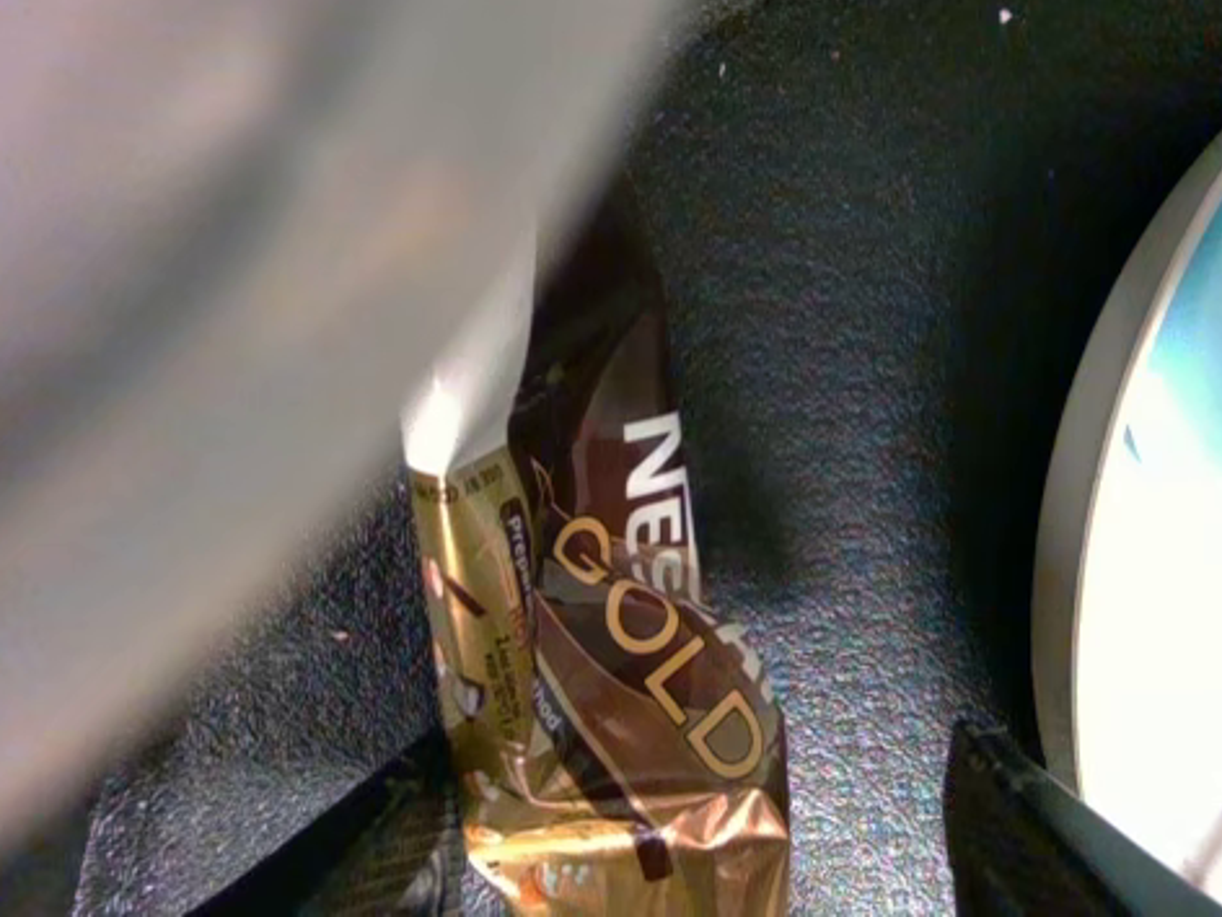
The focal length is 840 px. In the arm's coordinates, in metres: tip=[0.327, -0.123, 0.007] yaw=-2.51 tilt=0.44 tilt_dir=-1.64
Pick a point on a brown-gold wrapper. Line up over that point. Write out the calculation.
Brown-gold wrapper: at (617, 661)
Spot straight below the gripper: (666, 695)
Error right in the picture ≈ -0.011 m
Error up in the picture ≈ 0.015 m
Picture right, in the arm's axes = (cos(yaw), sin(yaw)) = (cos(-2.51), sin(-2.51)) = (-0.807, -0.590)
Picture up, in the arm's axes = (-sin(yaw), cos(yaw)) = (0.590, -0.807)
Move = error right * picture right + error up * picture up = -0.011 * (-0.807, -0.590) + 0.015 * (0.590, -0.807) = (0.018, -0.006) m
Target = tip + move = (0.327, -0.123) + (0.018, -0.006) = (0.345, -0.129) m
Length of the move = sqrt(0.018^2 + (-0.006)^2) = 0.019 m
Lined up to begin with (within 0.02 m)? 0.019 < 0.02, so yes
